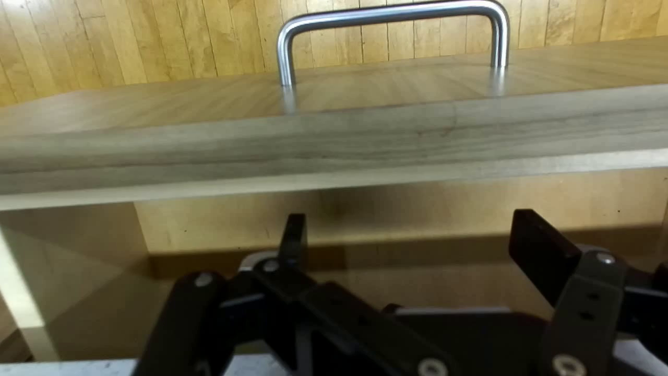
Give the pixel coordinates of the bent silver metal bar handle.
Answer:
[386,14]

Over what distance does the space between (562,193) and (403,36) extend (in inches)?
28.38

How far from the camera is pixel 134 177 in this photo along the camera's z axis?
0.128 metres

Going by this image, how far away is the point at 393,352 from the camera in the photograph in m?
0.074

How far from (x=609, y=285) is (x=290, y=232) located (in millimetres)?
97

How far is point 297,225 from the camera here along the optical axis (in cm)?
14.5

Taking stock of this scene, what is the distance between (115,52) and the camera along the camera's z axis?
891 millimetres

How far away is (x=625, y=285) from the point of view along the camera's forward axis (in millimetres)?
110

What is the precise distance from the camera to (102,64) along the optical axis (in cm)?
90.2

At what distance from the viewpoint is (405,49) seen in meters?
0.871

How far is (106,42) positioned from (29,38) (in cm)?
18.6

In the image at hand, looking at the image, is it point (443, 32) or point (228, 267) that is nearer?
point (228, 267)

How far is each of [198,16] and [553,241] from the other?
0.911 m

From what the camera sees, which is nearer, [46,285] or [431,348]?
[431,348]

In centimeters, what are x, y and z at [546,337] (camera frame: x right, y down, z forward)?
(4.3, 3.1, 7.8)

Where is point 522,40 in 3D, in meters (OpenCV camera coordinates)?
(0.420, -0.333, 0.866)

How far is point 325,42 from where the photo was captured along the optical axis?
2.869ft

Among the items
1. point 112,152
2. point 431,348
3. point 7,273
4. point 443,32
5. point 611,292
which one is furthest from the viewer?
point 443,32
